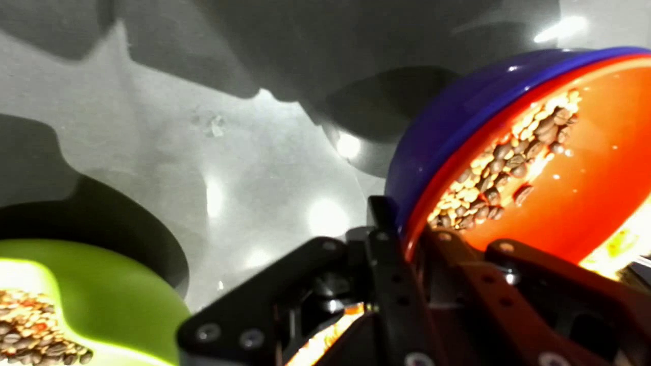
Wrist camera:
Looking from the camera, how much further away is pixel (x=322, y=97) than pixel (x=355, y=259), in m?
0.089 meters.

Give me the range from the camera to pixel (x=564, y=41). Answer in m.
0.230 meters.

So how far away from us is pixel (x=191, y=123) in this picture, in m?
0.202 meters.

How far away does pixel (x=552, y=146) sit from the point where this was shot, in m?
0.192 meters.

